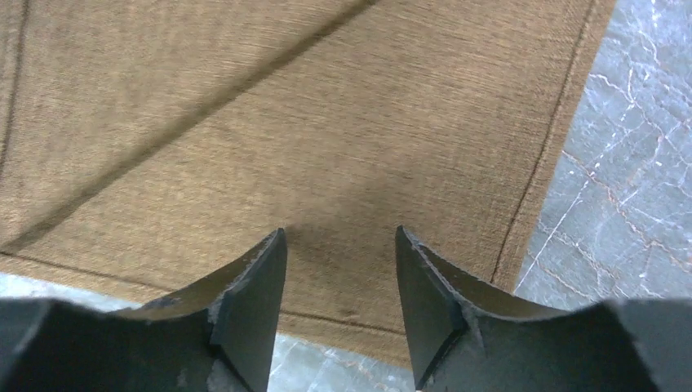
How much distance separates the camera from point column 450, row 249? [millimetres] 162
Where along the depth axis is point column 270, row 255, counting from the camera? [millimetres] 114
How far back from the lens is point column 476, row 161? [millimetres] 159
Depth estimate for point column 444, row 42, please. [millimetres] 153
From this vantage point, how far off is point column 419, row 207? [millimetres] 160
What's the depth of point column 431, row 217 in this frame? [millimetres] 161
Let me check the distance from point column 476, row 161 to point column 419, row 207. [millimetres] 33
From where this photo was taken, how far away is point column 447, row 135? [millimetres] 158
